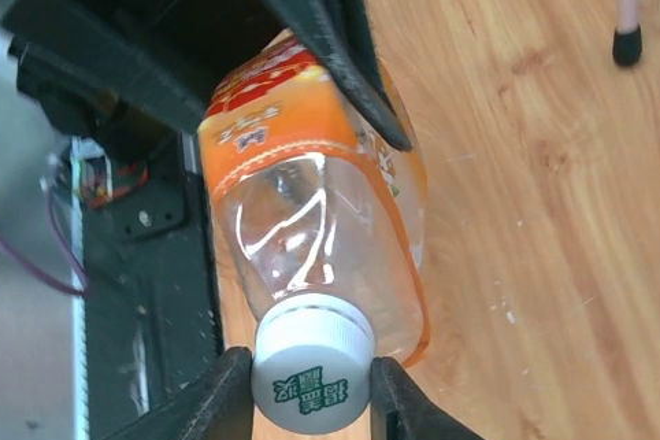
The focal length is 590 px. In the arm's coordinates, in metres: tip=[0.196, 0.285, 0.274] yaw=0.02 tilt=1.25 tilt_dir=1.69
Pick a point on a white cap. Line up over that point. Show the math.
White cap: at (314, 331)
Where the gripper would land: (311, 363)
Gap right in the picture ≈ 0.005 m
Gap up in the picture ≈ 0.006 m
Picture right, in the arm's axes = (cos(yaw), sin(yaw)) = (cos(0.02), sin(0.02)) = (1.000, 0.020)
Picture up, in the arm's axes = (-sin(yaw), cos(yaw)) = (-0.020, 1.000)
Move = gap right × picture right + gap up × picture up = 0.005 × (1.000, 0.020) + 0.006 × (-0.020, 1.000) = (0.005, 0.006) m
Target = tip + move = (0.196, 0.285) + (0.005, 0.006) = (0.201, 0.291) m
Distance to move = √(0.005² + 0.006²) = 0.008 m
Lined up to begin with (within 0.02 m)? 0.008 < 0.02, so yes
